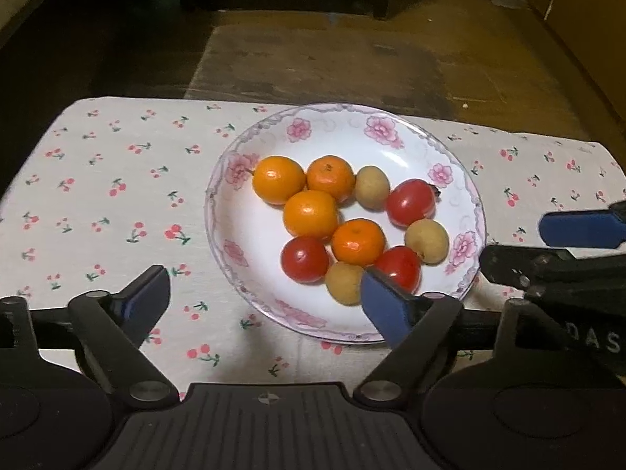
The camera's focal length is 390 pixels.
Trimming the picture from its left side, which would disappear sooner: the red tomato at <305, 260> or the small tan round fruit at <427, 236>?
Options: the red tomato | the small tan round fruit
the red tomato
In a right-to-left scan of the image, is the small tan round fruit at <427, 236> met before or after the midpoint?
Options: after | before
before
